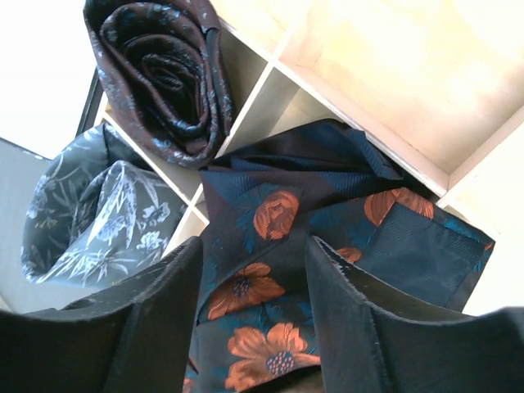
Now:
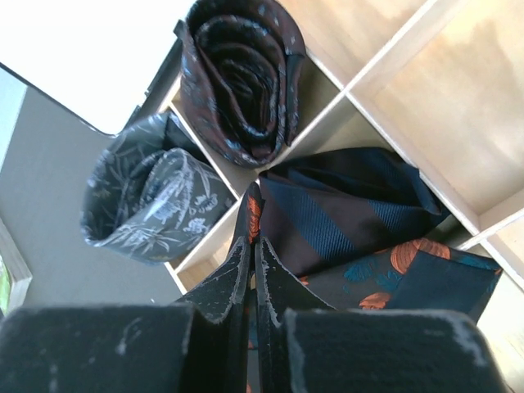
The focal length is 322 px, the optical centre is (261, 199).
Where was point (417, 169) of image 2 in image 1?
[363, 132]
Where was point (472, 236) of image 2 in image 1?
[439, 197]
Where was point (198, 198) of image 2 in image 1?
[146, 210]
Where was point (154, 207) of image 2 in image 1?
[95, 228]
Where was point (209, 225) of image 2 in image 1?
[166, 237]
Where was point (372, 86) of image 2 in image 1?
[306, 53]
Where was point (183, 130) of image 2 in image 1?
[122, 140]
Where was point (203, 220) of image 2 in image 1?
[157, 233]
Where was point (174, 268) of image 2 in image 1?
hidden
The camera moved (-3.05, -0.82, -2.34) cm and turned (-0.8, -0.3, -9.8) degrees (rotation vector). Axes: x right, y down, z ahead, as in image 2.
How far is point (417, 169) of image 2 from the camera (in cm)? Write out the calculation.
In image 1: (363, 132)
Lens distortion: small
Corrected for the turn = (363, 132) rotated by (0.8, 0.3, 9.8) degrees = (375, 146)
Disparity in x = 375 − 417 = -42 px
Pixels from centre = 375 − 261 = 114 px
Depth = (focal length × move right − pixels from centre × move ahead) / disparity = (322 × (-3.05) − 114 × (-2.34)) / (-42) = (-982.1 − (-266.76)) / (-42) = -715.34 / (-42) = 17.0 cm
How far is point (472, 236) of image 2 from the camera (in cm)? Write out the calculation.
In image 1: (439, 197)
Lens distortion: small
Corrected for the turn = (439, 197) rotated by (0.8, 0.3, 9.8) degrees = (439, 223)
Disparity in x = 439 − 472 = -33 px
Pixels from centre = 439 − 261 = 178 px
Depth = (focal length × move right − pixels from centre × move ahead) / disparity = (322 × (-3.05) − 178 × (-2.34)) / (-33) = (-982.1 − (-416.52)) / (-33) = -565.58 / (-33) = 17.1 cm
